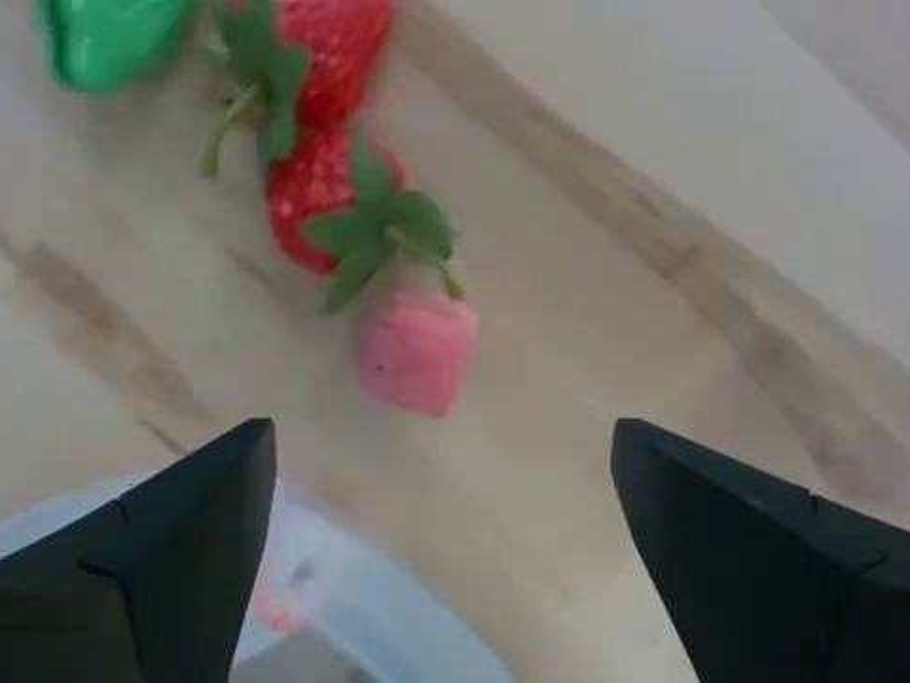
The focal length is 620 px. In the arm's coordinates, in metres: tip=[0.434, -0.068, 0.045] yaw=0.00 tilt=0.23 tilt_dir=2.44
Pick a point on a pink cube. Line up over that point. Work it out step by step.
Pink cube: pixel (416, 351)
Spot straight below the gripper: (480, 367)
Offset right in the picture ≈ -0.013 m
Offset up in the picture ≈ 0.009 m
Picture right, in the arm's axes = (cos(yaw), sin(yaw)) = (cos(0.00), sin(0.00)) = (1.000, 0.000)
Picture up, in the arm's axes = (-sin(yaw), cos(yaw)) = (0.000, 1.000)
Move = offset right × picture right + offset up × picture up = -0.013 × (1.000, 0.000) + 0.009 × (0.000, 1.000) = (-0.013, 0.009) m
New position = tip + move = (0.434, -0.068) + (-0.013, 0.009) = (0.421, -0.059) m
Length of the move = √((-0.013)² + 0.009²) = 0.016 m
Lined up already (within 0.02 m)? 0.016 < 0.02, so yes
